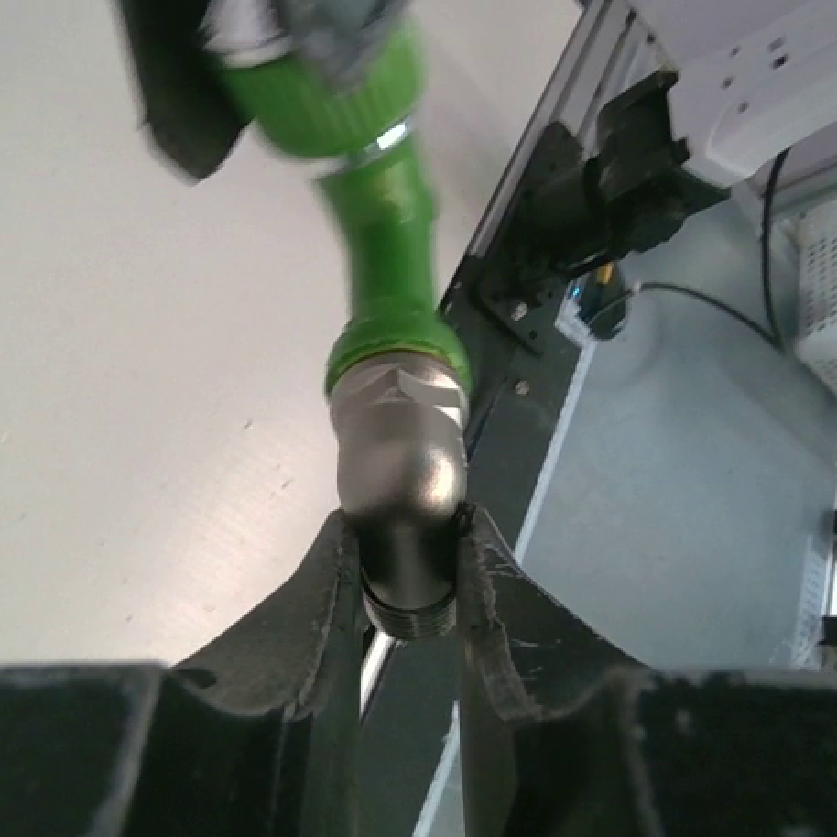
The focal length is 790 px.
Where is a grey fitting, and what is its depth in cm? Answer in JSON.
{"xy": [398, 398], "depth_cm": 13.7}
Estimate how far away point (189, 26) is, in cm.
15.7
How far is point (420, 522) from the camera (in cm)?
12.8
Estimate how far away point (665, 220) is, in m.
0.480
